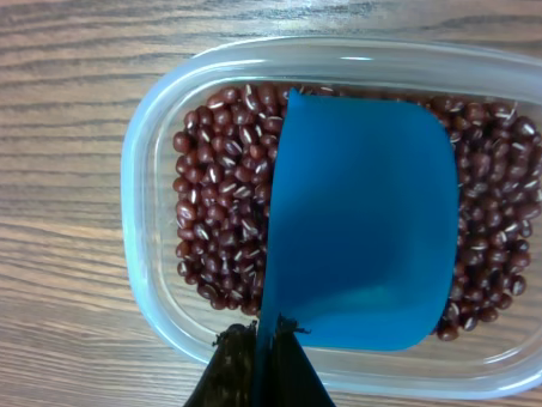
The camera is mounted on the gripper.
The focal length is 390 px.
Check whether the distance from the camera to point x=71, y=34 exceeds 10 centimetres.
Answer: yes
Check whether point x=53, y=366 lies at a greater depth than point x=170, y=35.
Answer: yes
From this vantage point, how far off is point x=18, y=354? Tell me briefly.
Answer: The camera is separated from point x=18, y=354 by 25.0 centimetres.
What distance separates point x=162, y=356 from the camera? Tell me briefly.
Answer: The distance between the lens and point x=162, y=356 is 23.9 centimetres.
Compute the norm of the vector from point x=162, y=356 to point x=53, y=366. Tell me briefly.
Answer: Measured in 3D, the distance from point x=162, y=356 to point x=53, y=366 is 7.7 centimetres.
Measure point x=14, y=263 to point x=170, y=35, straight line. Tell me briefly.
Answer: The straight-line distance between point x=14, y=263 and point x=170, y=35 is 16.2 centimetres.
